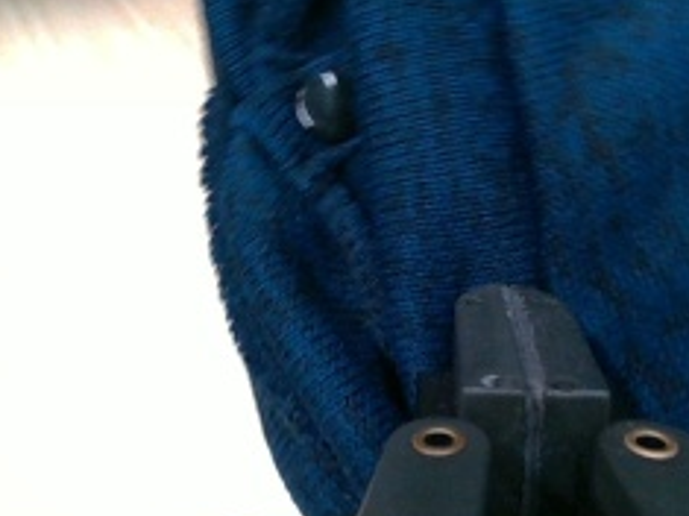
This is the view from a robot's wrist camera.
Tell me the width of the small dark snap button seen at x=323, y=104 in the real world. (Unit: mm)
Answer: 13
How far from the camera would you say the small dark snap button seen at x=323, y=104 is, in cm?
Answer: 13.8
